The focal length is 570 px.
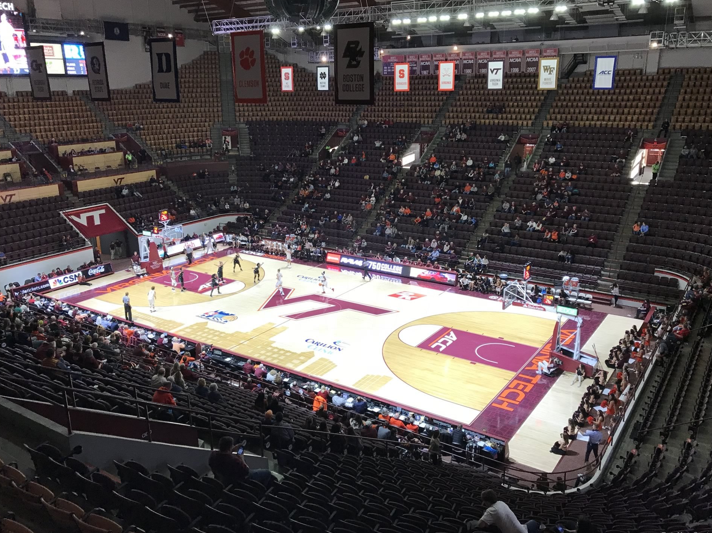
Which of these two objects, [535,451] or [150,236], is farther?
[150,236]

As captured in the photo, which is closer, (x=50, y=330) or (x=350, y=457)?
(x=350, y=457)

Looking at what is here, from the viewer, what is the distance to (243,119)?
4582cm

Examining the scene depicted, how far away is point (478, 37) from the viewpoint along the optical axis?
122ft

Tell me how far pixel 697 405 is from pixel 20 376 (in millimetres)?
14269

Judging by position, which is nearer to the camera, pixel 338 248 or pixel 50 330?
pixel 50 330

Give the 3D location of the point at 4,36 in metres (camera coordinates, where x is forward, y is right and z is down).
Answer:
(29.39, -17.95, -11.76)

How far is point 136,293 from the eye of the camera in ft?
93.9

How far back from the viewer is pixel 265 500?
786cm

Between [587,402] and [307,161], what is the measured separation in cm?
2926

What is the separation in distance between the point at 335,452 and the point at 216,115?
38197 millimetres

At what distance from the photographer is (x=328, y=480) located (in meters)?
9.66

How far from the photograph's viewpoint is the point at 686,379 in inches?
586

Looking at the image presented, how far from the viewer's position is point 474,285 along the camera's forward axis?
2856 cm

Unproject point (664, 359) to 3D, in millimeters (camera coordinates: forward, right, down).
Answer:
(17421, 9411, 2847)

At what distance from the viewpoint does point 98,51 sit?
22909mm

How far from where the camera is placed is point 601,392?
17.4 m

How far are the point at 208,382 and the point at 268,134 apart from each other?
104 feet

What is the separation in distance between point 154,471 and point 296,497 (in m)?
2.32

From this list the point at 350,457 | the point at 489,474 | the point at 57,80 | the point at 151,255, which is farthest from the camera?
the point at 57,80

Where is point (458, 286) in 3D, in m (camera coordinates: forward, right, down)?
(29.19, 5.25, 1.04)

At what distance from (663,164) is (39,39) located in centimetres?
3654

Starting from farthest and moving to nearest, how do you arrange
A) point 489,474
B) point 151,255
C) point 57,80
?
point 57,80
point 151,255
point 489,474
